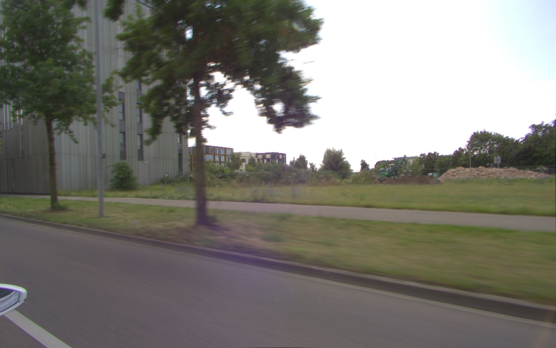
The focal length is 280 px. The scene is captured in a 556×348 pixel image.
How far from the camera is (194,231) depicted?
7.23 m

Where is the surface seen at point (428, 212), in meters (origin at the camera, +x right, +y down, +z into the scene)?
(5.42, 1.16, 10.28)

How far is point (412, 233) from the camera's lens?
7.30 m

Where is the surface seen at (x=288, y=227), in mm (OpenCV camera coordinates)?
(299, 1366, 8413)

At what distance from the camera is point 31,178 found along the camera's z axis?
32092 mm

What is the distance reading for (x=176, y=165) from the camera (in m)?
42.4

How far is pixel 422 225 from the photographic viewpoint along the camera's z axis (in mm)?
7911

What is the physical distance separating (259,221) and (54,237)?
5.71 m

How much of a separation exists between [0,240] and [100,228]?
2179 mm

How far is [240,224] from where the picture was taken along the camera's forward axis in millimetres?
8823

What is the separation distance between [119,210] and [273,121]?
958cm

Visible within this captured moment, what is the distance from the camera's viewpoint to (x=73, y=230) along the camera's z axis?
28.2 feet

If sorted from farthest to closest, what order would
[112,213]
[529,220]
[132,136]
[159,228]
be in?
[132,136]
[112,213]
[529,220]
[159,228]

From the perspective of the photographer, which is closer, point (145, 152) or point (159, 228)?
point (159, 228)

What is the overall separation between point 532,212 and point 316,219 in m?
7.04

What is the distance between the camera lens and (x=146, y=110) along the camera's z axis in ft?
36.5

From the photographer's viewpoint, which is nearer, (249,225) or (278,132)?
(278,132)

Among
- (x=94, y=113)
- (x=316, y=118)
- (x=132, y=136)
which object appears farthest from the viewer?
(x=132, y=136)

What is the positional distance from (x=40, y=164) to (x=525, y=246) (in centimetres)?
3979

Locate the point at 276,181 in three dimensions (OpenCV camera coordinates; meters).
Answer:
(-0.22, 0.26, 39.80)

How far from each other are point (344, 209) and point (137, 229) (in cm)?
755

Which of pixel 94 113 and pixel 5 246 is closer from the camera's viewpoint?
pixel 5 246

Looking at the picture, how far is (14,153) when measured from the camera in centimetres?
3501
